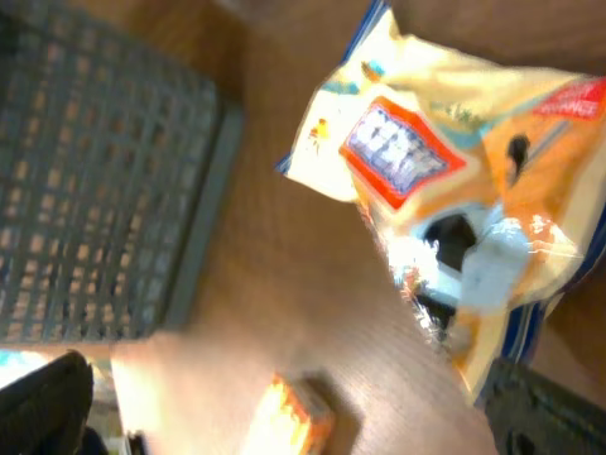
40 cm forward along the gripper axis — would that still leave it short of the grey basket at column 61, row 245? Reply YES or NO.
=> NO
7 cm forward along the gripper axis — would that still leave it short of the packet at column 499, row 163? Reply YES or NO.
=> YES
Does the grey basket at column 61, row 245 appear on the left or right relative to the tool tip?
=> Left
For the fingers to point straight at the packet at column 499, row 163, how much horizontal and vertical travel is needed?
=> Right 9 cm and up 2 cm
